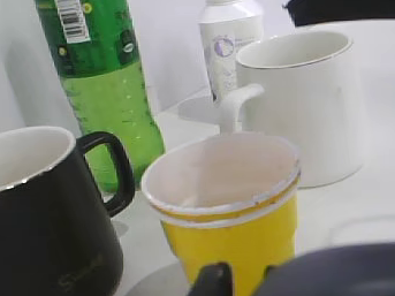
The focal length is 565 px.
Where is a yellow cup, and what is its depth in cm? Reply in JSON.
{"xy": [224, 208], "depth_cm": 23.0}
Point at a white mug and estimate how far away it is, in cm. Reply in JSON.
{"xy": [302, 104], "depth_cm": 37.4}
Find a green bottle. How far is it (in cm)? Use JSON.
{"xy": [87, 36], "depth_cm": 38.3}
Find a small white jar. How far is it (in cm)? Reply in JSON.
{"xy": [230, 23], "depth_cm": 49.5}
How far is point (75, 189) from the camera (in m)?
0.292
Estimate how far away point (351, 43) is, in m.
0.384
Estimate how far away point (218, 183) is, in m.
0.289
